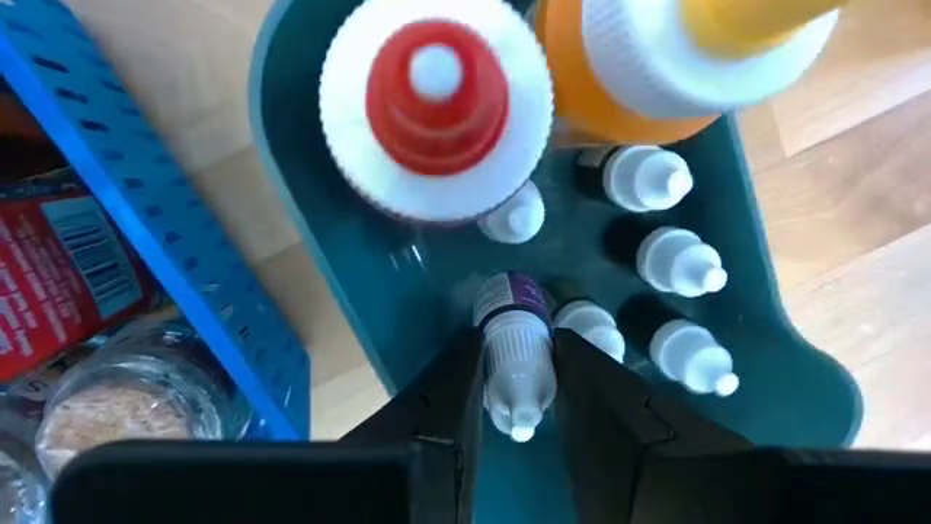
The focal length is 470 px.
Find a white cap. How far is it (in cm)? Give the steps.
Pixel: (680, 268)
Opposite edges: (637, 252), (727, 272)
Span in the image = √((727 - 637)² + (272 - 252)²) = 92 px
Physical span ≈ 2.4 cm
Distance = focal length · physical span / span in the image = 470 · 2.4 / 92 = 12.3 cm
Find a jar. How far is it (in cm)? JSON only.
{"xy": [150, 390], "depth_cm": 10.0}
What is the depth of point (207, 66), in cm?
13.6
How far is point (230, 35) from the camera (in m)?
0.134
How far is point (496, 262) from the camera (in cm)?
15.6
